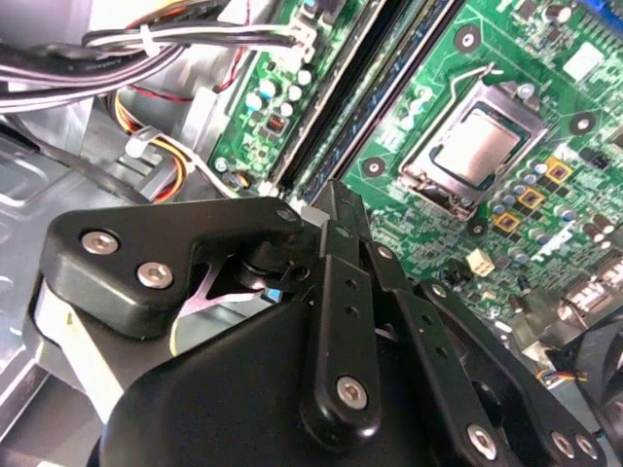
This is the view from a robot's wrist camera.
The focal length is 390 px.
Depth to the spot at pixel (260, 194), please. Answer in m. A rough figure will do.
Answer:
0.23 m.
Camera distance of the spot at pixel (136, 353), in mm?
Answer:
71 mm.
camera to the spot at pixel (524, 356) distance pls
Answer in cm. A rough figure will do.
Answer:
25 cm.
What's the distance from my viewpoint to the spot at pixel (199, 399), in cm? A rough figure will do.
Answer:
6 cm.
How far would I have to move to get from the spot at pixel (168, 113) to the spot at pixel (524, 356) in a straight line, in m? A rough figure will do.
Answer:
0.27 m.
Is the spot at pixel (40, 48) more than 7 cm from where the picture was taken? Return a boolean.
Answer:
True
